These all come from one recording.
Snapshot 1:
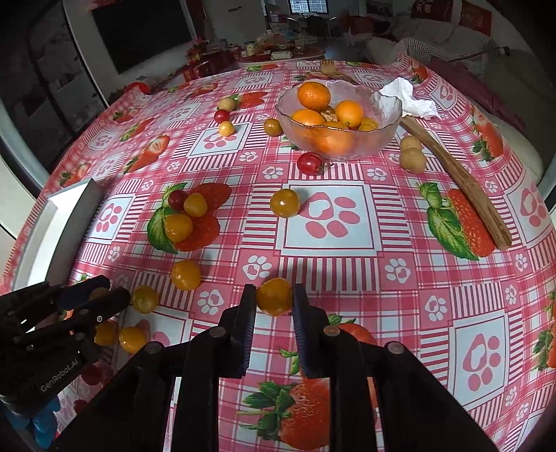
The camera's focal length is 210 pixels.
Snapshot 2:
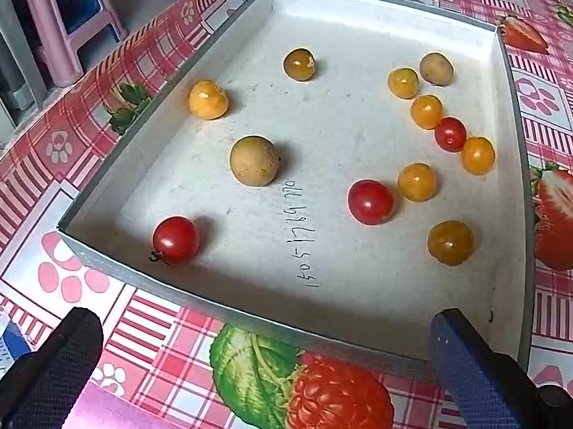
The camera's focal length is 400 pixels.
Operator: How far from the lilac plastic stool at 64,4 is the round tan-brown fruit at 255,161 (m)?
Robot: About 1.445 m.
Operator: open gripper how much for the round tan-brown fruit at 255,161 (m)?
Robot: The round tan-brown fruit at 255,161: about 0.026 m.
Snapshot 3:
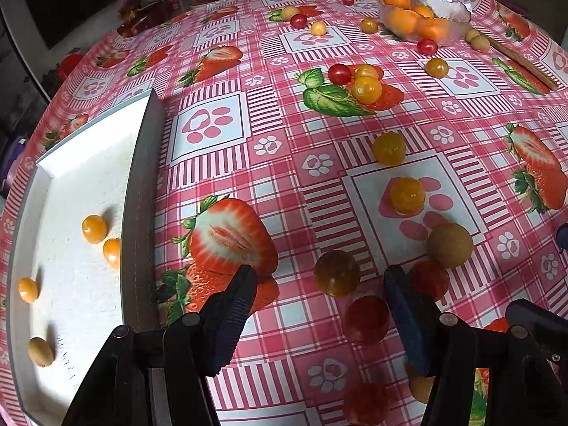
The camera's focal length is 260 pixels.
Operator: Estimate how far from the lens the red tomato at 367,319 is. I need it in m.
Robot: Close to 0.106 m.
